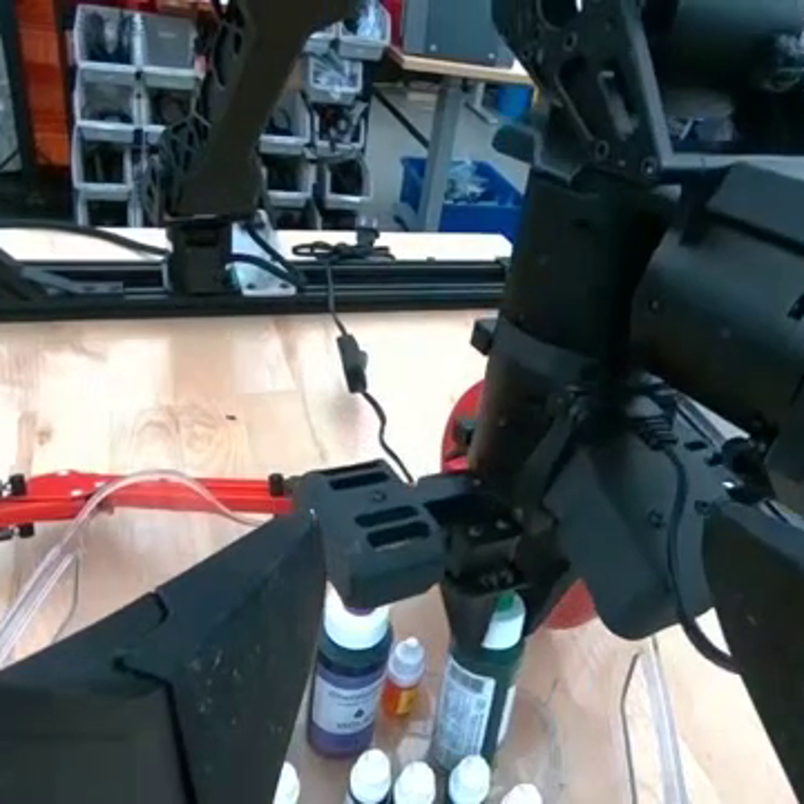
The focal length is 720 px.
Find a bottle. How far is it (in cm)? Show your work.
Pixel: (472, 711)
Edges: (445, 674), (515, 689)
Size in the image = sqrt((515 - 445)^2 + (689 - 674)^2) = 72 px
Physical size ≈ 3.1 cm
Depth = focal length * physical size / size in the image = 720 * 3.1 / 72 = 31.0 cm
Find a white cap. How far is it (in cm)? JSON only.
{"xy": [472, 771], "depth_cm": 31.9}
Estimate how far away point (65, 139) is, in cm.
249.8
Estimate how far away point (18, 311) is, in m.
0.599
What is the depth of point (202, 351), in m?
0.615
